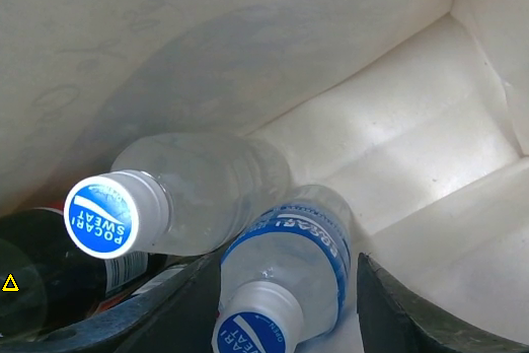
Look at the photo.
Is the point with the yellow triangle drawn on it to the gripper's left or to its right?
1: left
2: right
1

